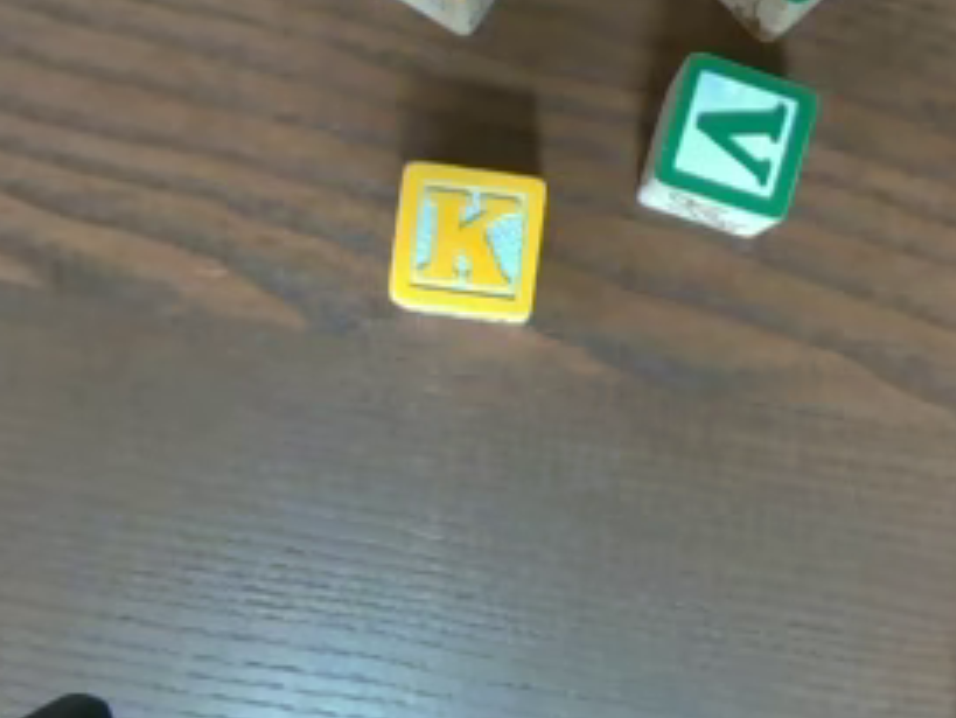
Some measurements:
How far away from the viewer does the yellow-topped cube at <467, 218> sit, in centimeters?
about 24.0 centimeters
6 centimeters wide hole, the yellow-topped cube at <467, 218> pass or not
yes
